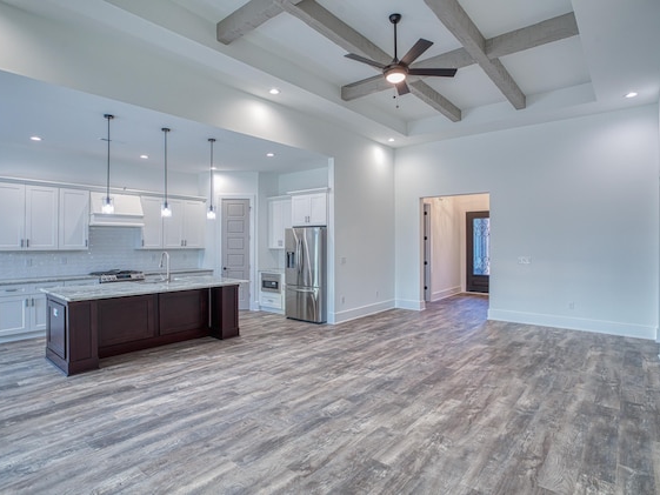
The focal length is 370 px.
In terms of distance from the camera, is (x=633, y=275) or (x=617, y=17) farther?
(x=633, y=275)

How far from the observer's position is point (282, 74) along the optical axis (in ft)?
15.6

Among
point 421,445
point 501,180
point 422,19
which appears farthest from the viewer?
point 501,180

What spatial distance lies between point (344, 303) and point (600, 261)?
415cm

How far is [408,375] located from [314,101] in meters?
3.99

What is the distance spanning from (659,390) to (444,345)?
223 centimetres

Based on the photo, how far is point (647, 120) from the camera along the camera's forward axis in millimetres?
5468

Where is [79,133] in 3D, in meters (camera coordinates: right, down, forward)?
(-3.35, -1.53, 4.97)

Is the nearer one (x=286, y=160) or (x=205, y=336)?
(x=205, y=336)

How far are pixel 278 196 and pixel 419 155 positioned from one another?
304 cm

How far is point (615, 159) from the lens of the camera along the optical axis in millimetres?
5712

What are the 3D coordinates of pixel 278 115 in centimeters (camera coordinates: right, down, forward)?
(-77, -197, 557)

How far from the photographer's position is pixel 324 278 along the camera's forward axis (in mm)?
6578

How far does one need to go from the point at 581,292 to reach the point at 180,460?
620 centimetres

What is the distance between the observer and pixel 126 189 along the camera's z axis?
6.72m

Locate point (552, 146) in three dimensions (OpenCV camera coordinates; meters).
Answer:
(3.73, -1.70, 6.27)

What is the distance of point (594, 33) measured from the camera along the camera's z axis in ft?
11.7

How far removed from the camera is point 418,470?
235 centimetres

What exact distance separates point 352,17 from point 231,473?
14.0 feet

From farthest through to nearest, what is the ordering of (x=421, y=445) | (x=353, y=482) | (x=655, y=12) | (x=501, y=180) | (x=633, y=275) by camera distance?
(x=501, y=180), (x=633, y=275), (x=655, y=12), (x=421, y=445), (x=353, y=482)

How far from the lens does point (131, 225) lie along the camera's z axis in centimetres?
662

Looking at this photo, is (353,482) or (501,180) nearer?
(353,482)

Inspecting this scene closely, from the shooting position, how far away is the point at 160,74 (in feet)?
13.9
